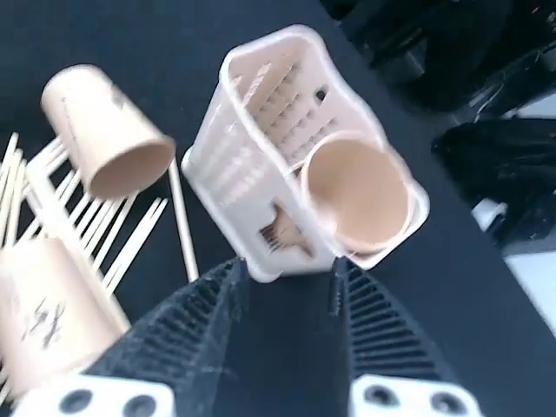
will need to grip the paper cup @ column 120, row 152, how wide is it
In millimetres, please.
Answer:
about 62 mm
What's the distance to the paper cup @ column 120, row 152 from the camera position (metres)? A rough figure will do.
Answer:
about 0.27 m
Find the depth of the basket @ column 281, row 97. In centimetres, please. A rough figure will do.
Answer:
about 32 cm
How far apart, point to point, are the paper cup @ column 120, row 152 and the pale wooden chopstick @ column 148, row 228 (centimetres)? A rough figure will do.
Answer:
about 8 cm
